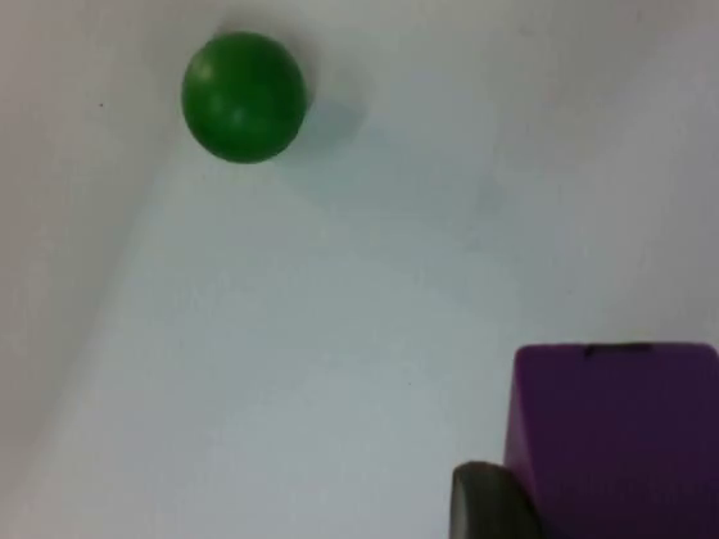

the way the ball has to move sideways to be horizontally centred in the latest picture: right.
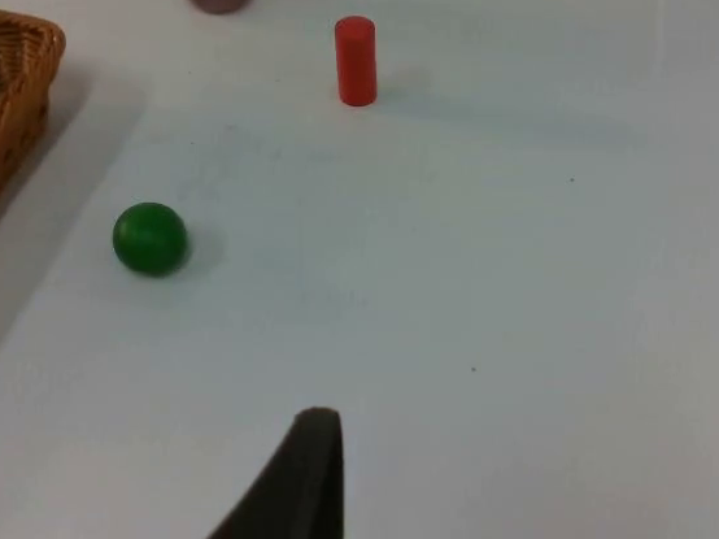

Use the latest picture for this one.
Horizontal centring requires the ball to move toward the right.
